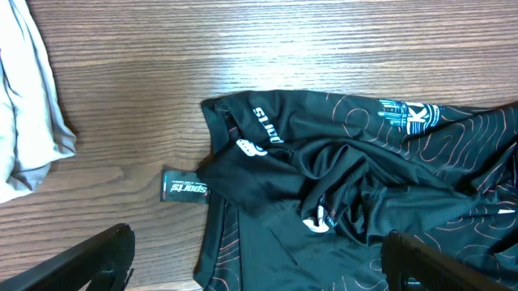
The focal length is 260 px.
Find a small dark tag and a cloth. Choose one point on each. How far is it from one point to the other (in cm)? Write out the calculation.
Small dark tag: pixel (184, 189), depth ≈ 24.5 cm
Cloth: pixel (36, 137), depth ≈ 18.9 cm
Offset across the image ≈ 10.3 cm
Depth offset = 24.5 − 18.9 = 5.6 cm
Total distance = √(offset across the image² + depth offset²) = √(10.3² + 5.6²) = 11.7 cm
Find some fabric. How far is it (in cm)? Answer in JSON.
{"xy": [369, 166], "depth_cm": 26.0}
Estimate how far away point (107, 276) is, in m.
0.08
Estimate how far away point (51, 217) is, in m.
0.23
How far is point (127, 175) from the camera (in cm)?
23.6
